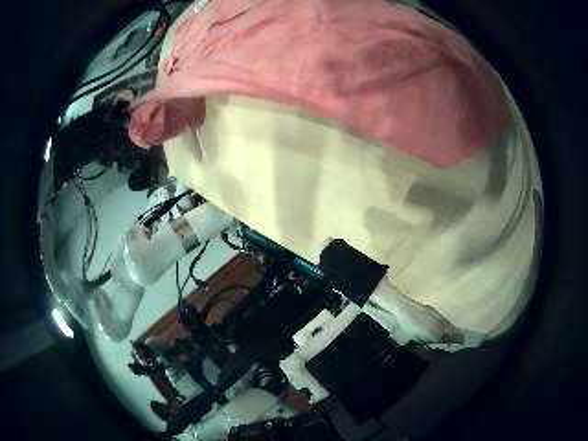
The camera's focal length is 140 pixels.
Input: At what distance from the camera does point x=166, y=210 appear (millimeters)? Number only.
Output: 352
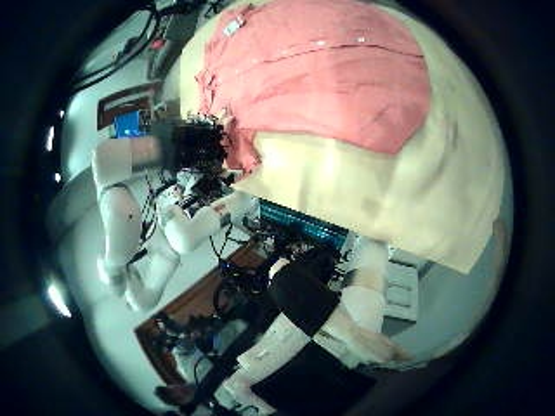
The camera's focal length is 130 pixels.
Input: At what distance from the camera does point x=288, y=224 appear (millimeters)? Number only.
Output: 454
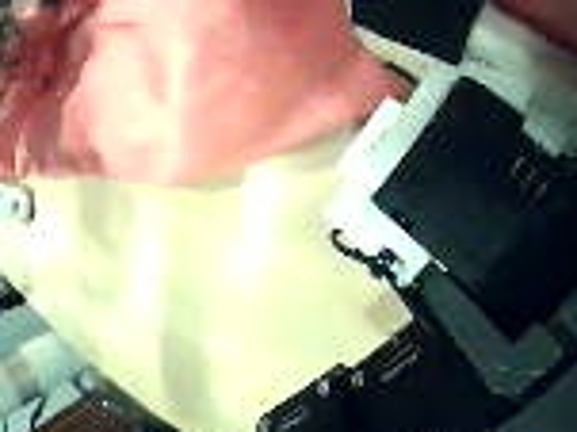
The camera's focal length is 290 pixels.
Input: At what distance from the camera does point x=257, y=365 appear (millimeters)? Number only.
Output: 220
